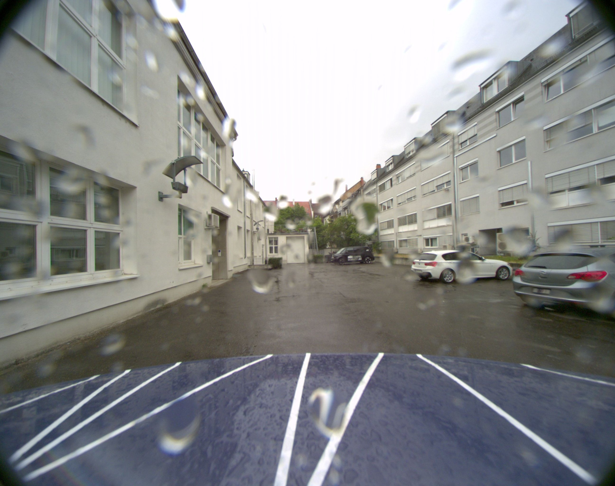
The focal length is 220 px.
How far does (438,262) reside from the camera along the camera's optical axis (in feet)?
31.2

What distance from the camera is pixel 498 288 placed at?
8.60 m

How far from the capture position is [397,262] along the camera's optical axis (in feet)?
68.4

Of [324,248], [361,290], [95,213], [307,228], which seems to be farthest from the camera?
[324,248]

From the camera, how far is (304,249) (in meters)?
29.6

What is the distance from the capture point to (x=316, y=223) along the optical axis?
40331 millimetres

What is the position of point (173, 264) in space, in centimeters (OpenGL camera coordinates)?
(-423, -61, -674)

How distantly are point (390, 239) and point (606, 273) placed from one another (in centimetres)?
2881

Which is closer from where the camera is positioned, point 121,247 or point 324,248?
point 121,247

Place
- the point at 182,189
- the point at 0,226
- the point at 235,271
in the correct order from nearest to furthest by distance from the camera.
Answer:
the point at 0,226, the point at 182,189, the point at 235,271

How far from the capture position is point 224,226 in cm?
1184

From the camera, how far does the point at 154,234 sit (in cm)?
591

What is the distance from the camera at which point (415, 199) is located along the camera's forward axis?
2662 cm

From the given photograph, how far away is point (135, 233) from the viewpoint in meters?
5.21

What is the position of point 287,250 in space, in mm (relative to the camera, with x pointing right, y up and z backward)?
(-2876, -709, -29478)

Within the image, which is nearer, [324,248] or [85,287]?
[85,287]

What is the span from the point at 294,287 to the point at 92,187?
24.8 feet

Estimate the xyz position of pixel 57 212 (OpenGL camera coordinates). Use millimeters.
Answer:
(-6980, 897, -5997)

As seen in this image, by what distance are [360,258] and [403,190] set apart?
12.6m

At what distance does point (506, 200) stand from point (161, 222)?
2155 centimetres

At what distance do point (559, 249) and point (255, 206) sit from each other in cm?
2334

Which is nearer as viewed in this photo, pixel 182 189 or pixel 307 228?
pixel 182 189

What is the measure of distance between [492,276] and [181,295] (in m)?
12.6
